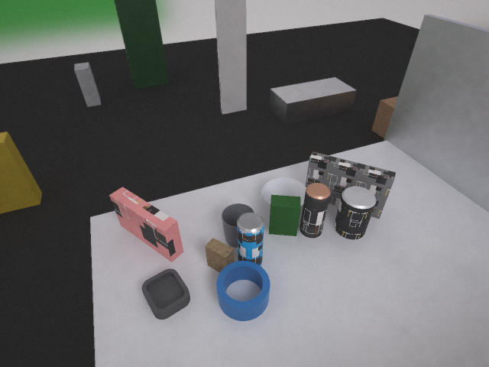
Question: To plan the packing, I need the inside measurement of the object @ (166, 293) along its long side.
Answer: 68 mm

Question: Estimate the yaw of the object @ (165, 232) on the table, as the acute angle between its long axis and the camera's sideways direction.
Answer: 37 degrees

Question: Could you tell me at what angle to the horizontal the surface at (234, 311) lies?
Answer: 90 degrees

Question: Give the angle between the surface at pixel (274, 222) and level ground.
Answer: 90 degrees

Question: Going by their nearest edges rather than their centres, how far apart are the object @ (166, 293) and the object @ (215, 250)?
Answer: 66 mm

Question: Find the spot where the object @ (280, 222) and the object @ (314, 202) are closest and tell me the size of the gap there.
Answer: 8 mm

